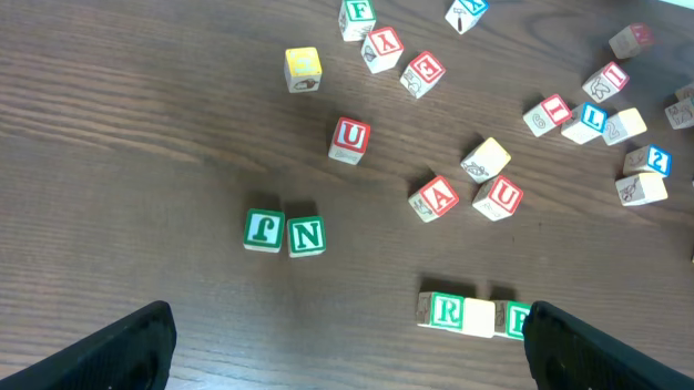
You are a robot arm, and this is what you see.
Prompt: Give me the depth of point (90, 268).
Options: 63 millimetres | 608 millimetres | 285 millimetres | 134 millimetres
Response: 285 millimetres

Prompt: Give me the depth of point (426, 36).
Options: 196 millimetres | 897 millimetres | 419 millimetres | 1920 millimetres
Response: 419 millimetres

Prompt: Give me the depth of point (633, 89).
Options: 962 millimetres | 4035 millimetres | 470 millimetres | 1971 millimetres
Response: 470 millimetres

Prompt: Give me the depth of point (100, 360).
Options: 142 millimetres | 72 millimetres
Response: 72 millimetres

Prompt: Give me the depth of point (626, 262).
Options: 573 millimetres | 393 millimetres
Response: 393 millimetres

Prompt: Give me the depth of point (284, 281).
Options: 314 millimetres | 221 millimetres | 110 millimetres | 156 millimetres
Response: 314 millimetres

